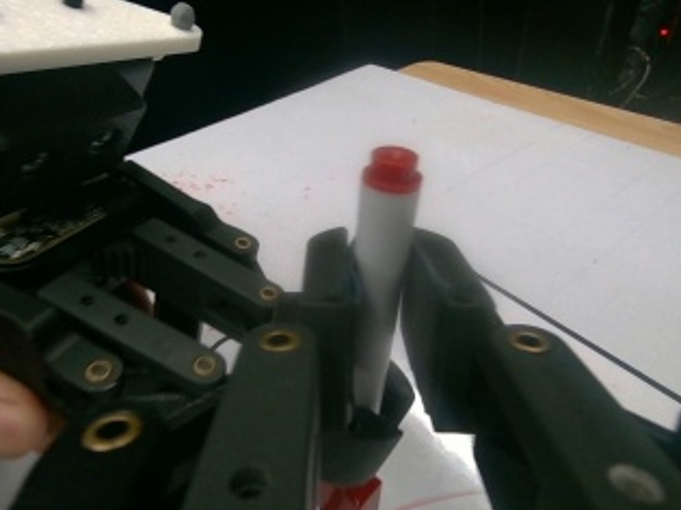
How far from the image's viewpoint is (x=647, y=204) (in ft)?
1.057

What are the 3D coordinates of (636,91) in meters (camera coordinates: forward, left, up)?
(1.617, -1.024, 0.565)

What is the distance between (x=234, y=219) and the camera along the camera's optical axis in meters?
0.364

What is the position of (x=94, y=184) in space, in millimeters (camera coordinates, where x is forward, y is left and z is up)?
(140, 74, 21)

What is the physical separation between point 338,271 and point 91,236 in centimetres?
8.3

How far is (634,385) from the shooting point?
0.215 m

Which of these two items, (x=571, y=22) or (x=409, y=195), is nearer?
(x=409, y=195)

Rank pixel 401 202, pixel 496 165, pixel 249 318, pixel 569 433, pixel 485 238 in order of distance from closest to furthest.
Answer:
pixel 569 433 → pixel 401 202 → pixel 249 318 → pixel 485 238 → pixel 496 165

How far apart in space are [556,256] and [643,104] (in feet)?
5.740

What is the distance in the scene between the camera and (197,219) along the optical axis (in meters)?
0.149

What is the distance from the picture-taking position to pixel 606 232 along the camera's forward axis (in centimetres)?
30.5

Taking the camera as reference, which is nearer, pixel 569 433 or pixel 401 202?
pixel 569 433

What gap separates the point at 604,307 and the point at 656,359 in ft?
0.123

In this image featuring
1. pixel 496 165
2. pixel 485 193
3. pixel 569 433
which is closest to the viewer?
pixel 569 433

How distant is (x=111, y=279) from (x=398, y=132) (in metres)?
0.352

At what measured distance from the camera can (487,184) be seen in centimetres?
36.3

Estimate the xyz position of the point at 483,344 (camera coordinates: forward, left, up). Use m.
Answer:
(0.072, -0.022, -0.014)

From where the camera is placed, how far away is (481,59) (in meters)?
1.372

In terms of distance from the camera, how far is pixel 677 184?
13.22 inches

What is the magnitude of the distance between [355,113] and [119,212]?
1.269 ft

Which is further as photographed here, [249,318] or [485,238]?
[485,238]

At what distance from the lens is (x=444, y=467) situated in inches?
7.70
